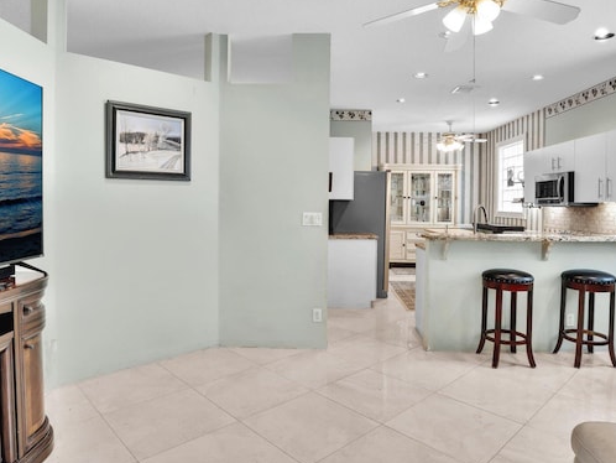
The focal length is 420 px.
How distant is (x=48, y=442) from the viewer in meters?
2.21

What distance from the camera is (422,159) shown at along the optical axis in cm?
828

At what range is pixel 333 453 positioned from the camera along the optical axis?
2.20 metres

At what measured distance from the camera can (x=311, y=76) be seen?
3.55 meters

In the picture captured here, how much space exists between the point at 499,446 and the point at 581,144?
3676 mm

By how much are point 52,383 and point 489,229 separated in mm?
4505

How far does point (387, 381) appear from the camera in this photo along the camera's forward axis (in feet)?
10.1

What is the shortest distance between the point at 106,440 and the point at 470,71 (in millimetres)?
4578

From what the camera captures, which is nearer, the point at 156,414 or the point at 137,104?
the point at 156,414

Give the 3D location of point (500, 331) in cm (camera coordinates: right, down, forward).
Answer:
(152, 78, 330)

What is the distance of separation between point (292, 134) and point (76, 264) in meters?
1.94

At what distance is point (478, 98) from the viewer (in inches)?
220

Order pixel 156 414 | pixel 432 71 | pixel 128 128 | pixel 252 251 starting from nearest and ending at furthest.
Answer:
1. pixel 156 414
2. pixel 128 128
3. pixel 252 251
4. pixel 432 71

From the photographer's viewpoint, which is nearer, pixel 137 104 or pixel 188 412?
pixel 188 412

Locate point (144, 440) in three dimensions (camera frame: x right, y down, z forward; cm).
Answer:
(-88, 112, 233)

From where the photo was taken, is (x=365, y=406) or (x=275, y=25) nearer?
(x=365, y=406)

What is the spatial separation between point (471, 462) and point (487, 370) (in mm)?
1276

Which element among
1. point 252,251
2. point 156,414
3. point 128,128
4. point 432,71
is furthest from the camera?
point 432,71

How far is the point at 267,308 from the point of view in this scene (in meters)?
3.73

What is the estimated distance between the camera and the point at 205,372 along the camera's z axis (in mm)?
3232

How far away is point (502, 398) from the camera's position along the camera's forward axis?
2.81 meters

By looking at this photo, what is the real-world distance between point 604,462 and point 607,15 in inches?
132

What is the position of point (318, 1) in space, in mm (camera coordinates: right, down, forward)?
(77, -1656, 2925)
